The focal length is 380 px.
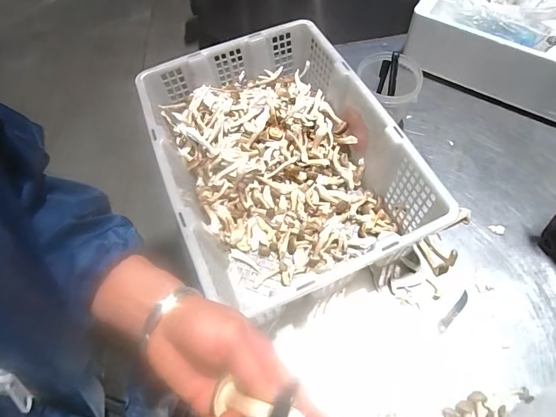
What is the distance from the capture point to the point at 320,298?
2.139 ft

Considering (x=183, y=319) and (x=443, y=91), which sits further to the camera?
(x=443, y=91)

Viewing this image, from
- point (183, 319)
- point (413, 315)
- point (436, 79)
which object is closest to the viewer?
point (183, 319)

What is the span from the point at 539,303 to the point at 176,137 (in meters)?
0.695

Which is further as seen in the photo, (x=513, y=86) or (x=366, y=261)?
(x=513, y=86)

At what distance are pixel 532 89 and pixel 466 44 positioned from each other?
167 mm

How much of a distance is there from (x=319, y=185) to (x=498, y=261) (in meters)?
0.332

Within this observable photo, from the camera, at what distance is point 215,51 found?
2.357ft

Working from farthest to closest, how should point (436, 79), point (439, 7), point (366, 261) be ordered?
point (436, 79), point (439, 7), point (366, 261)

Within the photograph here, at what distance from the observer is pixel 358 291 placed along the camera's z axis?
658mm

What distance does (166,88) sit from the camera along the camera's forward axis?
2.428ft

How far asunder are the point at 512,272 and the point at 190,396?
57.8cm

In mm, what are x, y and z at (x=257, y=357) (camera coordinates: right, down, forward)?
(-14, 105, 293)

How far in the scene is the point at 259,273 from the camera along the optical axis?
66.7 centimetres

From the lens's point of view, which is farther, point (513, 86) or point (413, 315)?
point (513, 86)

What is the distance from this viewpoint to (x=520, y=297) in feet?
2.084

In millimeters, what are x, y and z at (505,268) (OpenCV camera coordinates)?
(387, 97, 661)

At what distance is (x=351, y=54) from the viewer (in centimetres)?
97.2

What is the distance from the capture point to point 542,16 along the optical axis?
0.747m

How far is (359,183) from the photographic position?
0.728 m

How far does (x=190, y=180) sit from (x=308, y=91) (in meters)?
0.308

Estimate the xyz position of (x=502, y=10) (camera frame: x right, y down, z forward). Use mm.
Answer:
(504, -446, 802)

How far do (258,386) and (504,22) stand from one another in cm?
85.4
